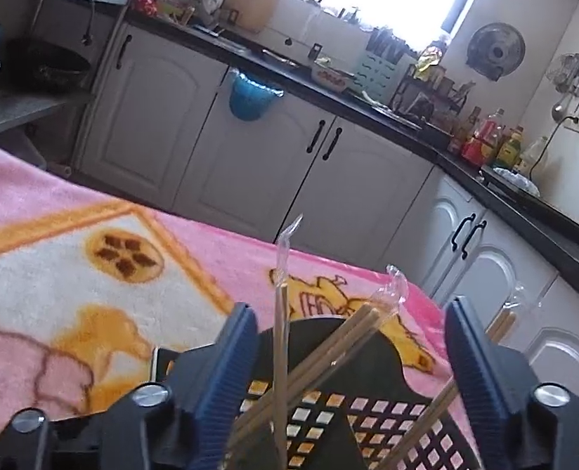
Prompt: What distance separates the spot at pixel (76,51) from the camera in meters? A rough figure will do.
Response: Roughly 1.33 metres.

Prompt: How far back from the lens is the spot at pixel (411,288) in meters? A rough figure will do.
Response: Roughly 0.72 metres.

Prompt: If I drew a straight line from the spot at pixel (411,288) to the spot at pixel (230,21), how long would it be in meters? A rough figure will do.
Response: Roughly 1.56 metres.

